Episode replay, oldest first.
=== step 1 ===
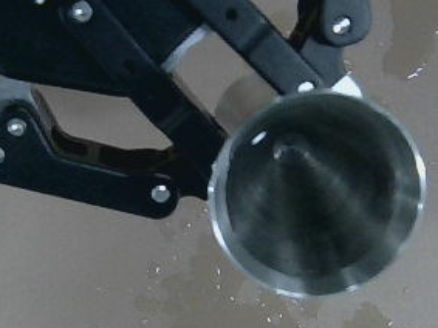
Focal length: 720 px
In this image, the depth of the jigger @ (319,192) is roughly 7.4 in.
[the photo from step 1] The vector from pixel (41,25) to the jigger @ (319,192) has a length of 3.4 in.
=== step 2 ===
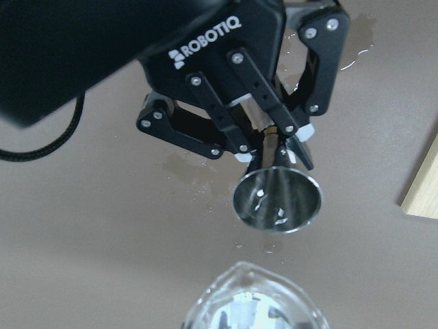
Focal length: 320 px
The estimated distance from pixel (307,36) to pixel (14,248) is 21.0 in.
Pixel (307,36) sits 6.0 in from the camera.
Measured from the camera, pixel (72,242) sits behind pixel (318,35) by 13.0 in.
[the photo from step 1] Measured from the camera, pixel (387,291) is 15.2 in away.
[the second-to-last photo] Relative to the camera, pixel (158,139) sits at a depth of 15.0 in.
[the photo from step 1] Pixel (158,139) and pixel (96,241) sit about 2.5 in from each other.
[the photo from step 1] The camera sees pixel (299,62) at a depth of 7.8 in.
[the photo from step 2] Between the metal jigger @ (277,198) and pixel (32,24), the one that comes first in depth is pixel (32,24).
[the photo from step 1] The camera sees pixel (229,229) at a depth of 6.4 in.
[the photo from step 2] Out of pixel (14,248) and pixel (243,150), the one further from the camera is pixel (14,248).
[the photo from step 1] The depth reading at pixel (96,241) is 14.9 in.
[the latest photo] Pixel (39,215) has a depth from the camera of 18.2 in.
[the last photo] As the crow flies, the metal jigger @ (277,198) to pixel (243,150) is 1.7 in.
